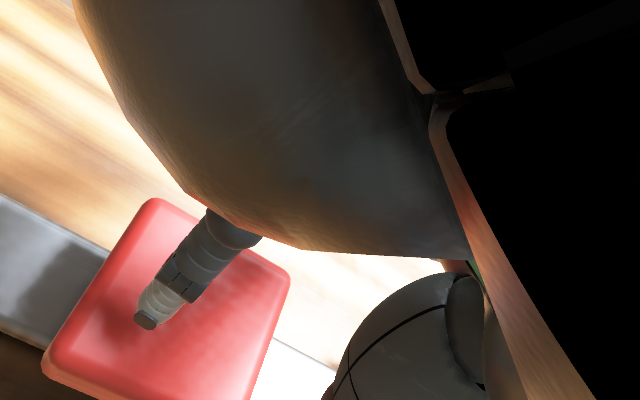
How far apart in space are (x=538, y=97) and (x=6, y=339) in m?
0.29

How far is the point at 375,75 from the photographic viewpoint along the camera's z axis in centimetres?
3.2

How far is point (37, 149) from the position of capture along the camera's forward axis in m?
0.29

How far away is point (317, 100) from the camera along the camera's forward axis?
0.03 meters

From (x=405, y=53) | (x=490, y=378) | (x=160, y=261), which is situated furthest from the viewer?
(x=160, y=261)

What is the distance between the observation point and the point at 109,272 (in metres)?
0.20

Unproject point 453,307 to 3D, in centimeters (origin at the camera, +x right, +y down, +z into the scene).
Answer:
(2.7, 2.2, 9.5)

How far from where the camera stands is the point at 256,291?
23.9 centimetres

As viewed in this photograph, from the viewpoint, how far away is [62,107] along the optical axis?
12.27 inches

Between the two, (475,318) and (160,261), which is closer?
(475,318)

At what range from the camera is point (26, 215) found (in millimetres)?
249

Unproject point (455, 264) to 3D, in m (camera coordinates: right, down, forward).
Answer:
(0.030, 0.014, 0.104)

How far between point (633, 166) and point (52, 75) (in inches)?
13.99

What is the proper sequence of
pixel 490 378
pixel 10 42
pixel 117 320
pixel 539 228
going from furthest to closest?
pixel 10 42 > pixel 117 320 > pixel 490 378 > pixel 539 228

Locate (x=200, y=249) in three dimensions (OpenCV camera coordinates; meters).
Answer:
(-0.042, 0.017, 0.162)

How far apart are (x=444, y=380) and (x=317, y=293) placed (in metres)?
0.27

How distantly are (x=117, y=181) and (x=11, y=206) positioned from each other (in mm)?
73

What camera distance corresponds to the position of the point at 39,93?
0.31 metres

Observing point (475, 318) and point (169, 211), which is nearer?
point (475, 318)

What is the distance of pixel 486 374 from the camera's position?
0.09 m

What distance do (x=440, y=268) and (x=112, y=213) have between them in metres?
0.30

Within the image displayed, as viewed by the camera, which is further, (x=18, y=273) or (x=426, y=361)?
(x=18, y=273)

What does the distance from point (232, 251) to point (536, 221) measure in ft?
0.43
